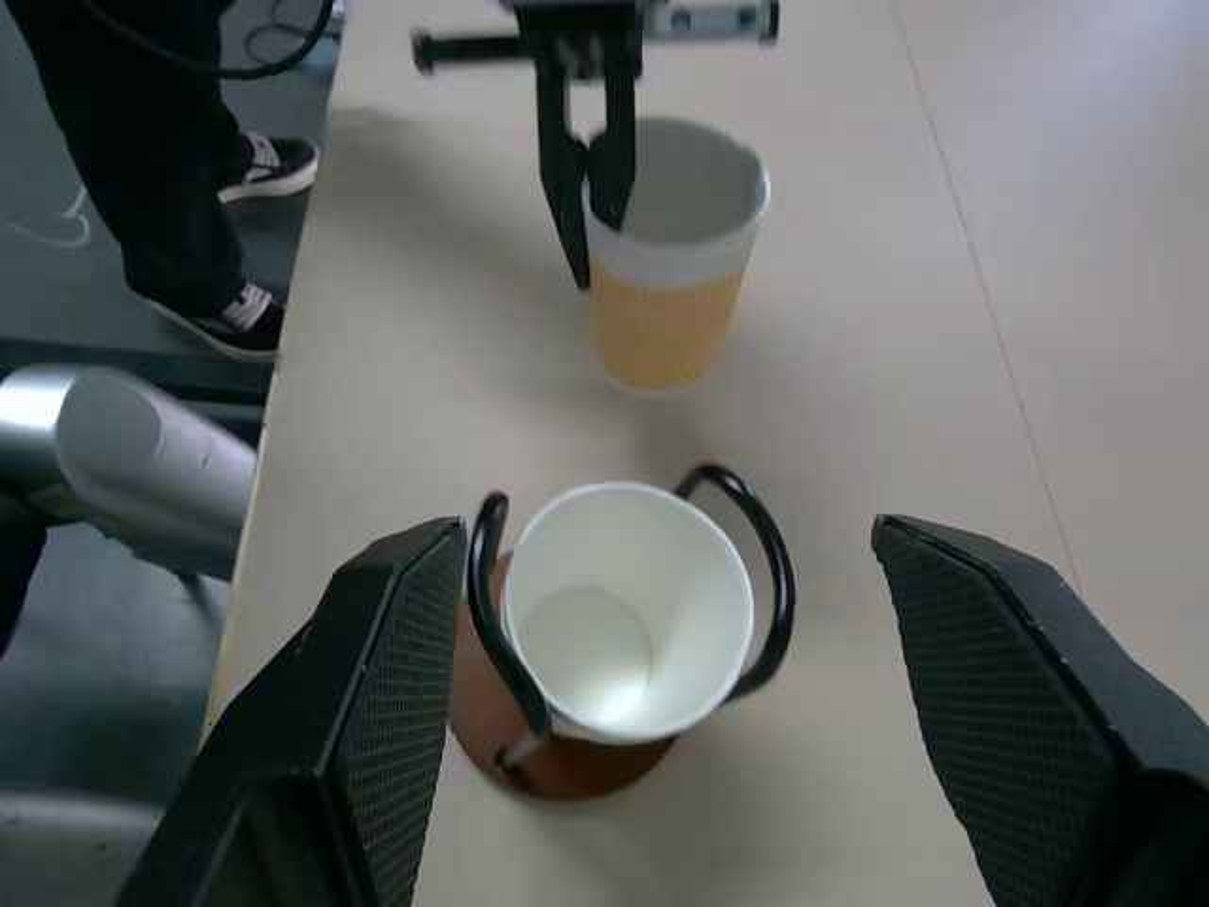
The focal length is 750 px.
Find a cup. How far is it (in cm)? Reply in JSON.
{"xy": [669, 269], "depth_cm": 27.6}
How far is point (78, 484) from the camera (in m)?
0.393
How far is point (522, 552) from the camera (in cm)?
23.9
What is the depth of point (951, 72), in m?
0.547
